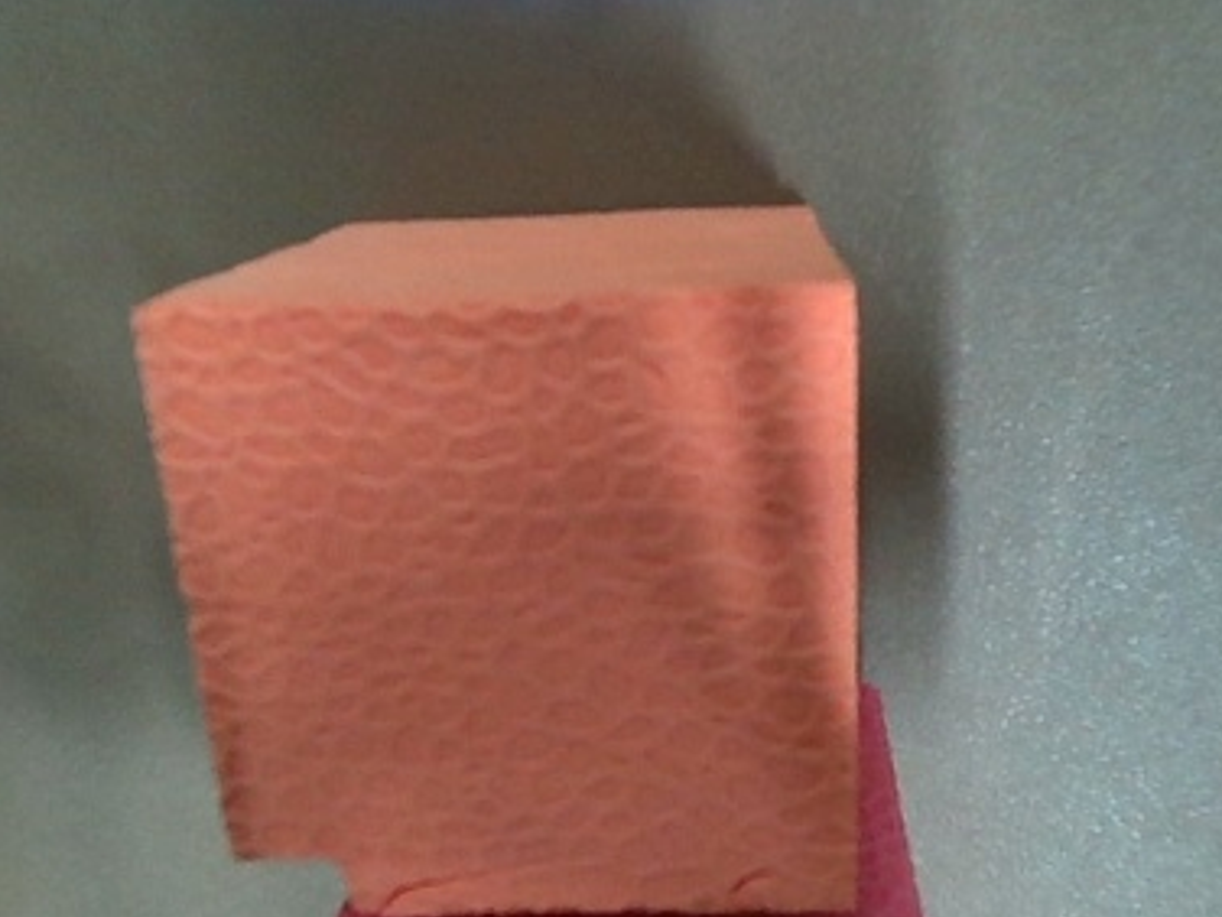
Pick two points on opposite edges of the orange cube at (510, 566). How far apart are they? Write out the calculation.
Actual size ≈ 5.8 cm
Endpoints: (180, 575), (856, 557)
Size in pixels = √((856 − 180)² + (575 − 557)²) = 676 px
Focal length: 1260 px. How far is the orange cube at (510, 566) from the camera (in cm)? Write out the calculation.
Distance = focal length × actual size / size in pixels = 1260 × 5.8 / 676 = 10.8 cm
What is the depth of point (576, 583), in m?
0.108
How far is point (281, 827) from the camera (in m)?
0.115
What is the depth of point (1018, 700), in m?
0.179
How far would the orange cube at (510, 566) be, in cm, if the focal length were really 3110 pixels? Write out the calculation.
Distance = focal length × actual size / size in pixels = 3110 × 5.8 / 676 = 26.7 cm
